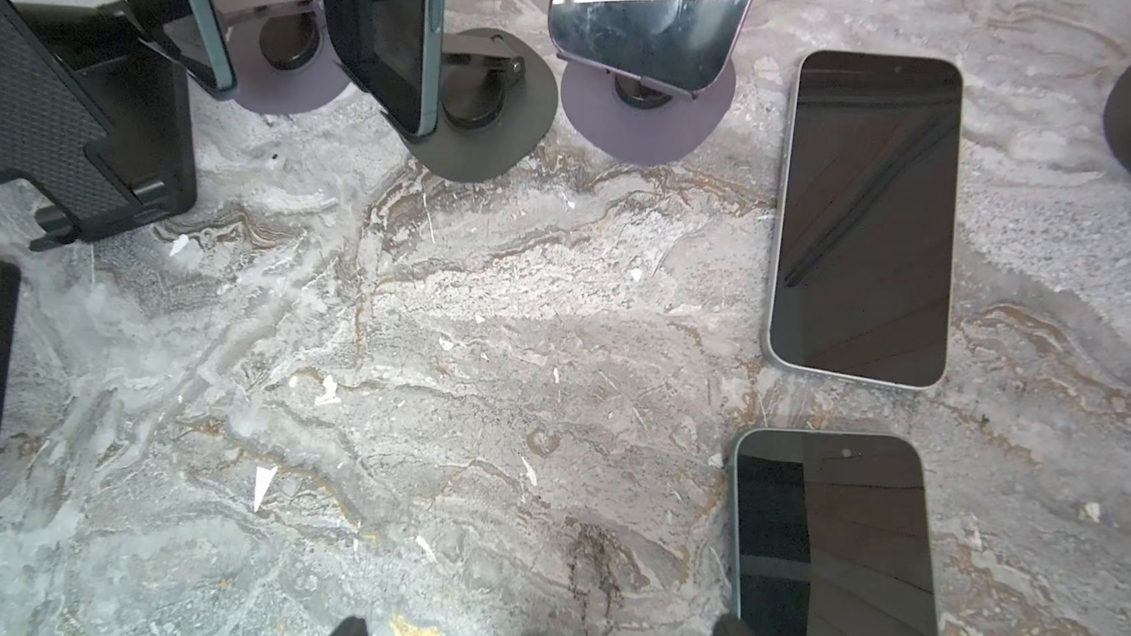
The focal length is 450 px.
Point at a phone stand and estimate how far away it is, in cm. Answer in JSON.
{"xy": [647, 126], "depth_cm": 22.7}
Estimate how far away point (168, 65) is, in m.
0.256
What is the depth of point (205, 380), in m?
0.223
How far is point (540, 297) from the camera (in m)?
0.215
